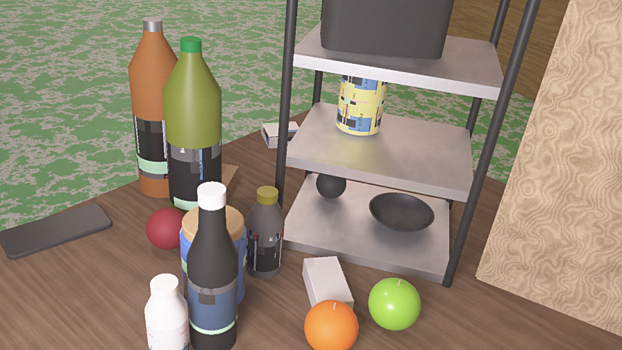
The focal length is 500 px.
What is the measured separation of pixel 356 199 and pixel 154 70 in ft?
1.381

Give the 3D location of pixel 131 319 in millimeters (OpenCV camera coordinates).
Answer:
(-240, 193, 667)

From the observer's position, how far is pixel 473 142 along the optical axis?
9.025ft

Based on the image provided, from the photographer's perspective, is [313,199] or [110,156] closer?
[313,199]

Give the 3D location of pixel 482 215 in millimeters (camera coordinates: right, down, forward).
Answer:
(329, 78, 960)

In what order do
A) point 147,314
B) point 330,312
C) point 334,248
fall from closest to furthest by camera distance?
1. point 147,314
2. point 330,312
3. point 334,248

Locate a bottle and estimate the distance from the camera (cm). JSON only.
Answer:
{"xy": [166, 315], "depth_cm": 55.5}

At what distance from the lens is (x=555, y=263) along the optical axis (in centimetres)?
72.5

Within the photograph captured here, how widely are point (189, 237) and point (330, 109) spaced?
387 mm

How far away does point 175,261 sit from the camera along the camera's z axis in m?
0.772

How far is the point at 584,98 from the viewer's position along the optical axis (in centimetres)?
61.7

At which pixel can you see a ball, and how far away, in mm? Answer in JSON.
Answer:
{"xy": [164, 228], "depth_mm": 754}

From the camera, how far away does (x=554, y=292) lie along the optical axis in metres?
0.745

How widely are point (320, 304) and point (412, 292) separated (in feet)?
0.423

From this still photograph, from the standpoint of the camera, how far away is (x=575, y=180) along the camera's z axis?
26.10 inches

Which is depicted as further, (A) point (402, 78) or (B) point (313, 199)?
(B) point (313, 199)

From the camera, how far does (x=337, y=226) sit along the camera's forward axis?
860 millimetres

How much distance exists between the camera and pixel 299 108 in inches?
115.51

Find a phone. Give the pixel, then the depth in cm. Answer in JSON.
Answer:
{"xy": [53, 230], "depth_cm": 79.6}

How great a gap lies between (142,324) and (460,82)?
0.518 metres

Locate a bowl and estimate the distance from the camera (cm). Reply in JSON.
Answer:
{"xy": [401, 212], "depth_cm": 90.9}
